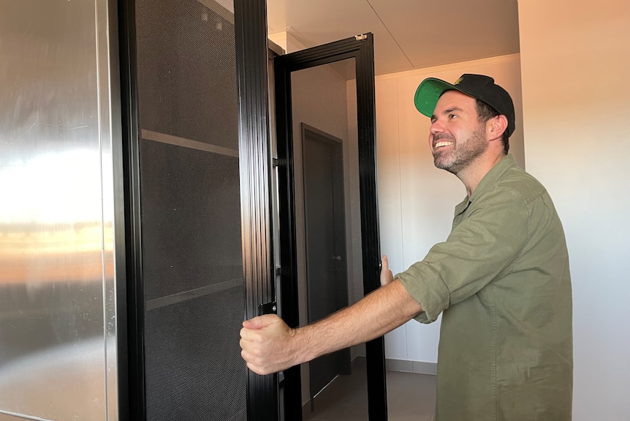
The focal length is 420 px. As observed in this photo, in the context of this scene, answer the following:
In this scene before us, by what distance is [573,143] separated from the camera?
204 cm

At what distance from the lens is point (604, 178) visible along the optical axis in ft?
6.54

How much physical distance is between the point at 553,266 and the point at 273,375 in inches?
26.4

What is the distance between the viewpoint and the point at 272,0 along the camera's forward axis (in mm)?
2316

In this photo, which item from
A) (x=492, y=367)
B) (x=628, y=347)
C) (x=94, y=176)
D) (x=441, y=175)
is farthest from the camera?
(x=441, y=175)

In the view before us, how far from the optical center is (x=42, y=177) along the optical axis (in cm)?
128

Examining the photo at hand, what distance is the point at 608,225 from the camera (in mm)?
1990

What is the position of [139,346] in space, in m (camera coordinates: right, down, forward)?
(-0.48, 0.38, 1.15)

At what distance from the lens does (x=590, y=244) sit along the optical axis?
6.59 ft

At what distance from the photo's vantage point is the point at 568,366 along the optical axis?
0.96m

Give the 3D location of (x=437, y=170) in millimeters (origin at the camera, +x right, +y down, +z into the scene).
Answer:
(1092, -359, 3723)

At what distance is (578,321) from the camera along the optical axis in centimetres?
203

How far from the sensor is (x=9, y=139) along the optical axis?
1.37m

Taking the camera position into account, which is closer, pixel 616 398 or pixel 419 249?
pixel 616 398

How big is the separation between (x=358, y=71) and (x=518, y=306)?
1509mm

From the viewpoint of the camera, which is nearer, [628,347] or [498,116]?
[498,116]

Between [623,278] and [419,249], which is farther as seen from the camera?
[419,249]

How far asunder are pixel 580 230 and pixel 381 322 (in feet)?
5.55

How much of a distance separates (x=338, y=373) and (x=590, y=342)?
4.17ft

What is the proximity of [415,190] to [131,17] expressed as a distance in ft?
9.96

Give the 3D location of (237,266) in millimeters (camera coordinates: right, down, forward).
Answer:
(-186, 132, 995)

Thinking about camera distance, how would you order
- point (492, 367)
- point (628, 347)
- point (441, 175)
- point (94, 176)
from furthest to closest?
point (441, 175) → point (628, 347) → point (94, 176) → point (492, 367)

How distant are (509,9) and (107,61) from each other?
244 centimetres
